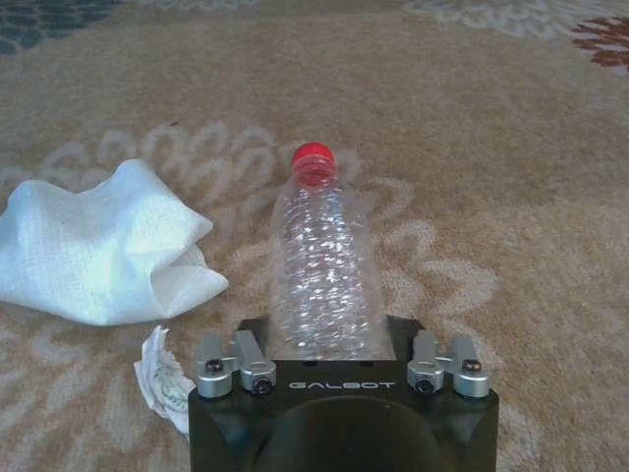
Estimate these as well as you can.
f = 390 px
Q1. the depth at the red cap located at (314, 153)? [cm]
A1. 28.0 centimeters.

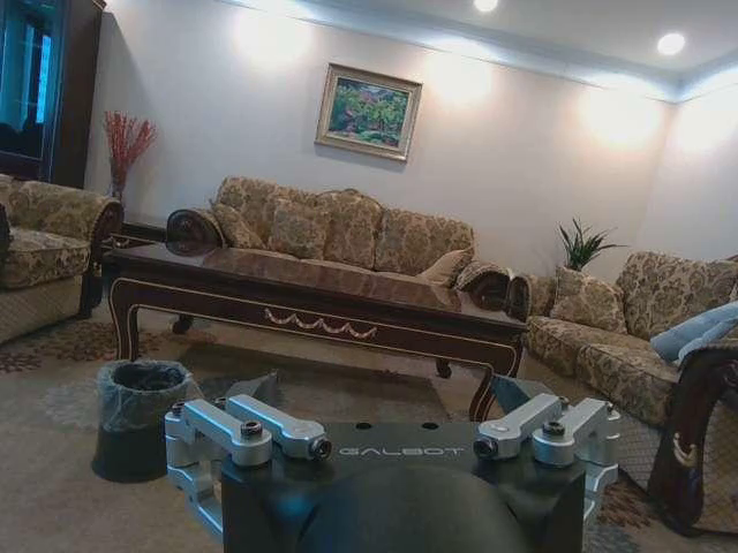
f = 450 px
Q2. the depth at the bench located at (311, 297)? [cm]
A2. 181.7 centimeters.

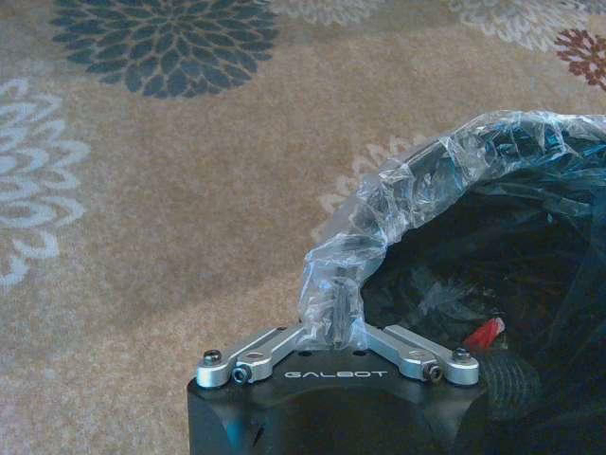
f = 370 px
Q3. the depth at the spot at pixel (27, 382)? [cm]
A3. 38.8 centimeters.

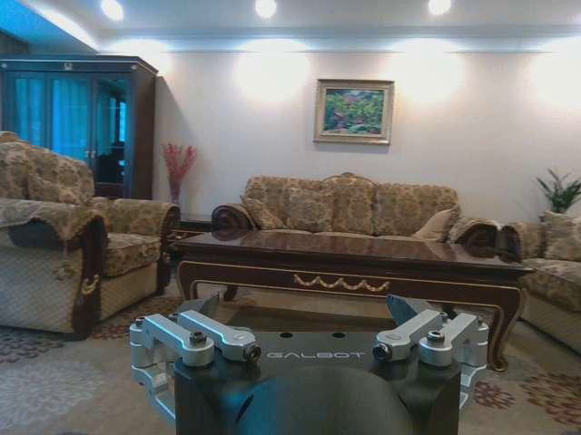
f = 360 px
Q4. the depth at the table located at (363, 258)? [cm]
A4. 169.0 centimeters.

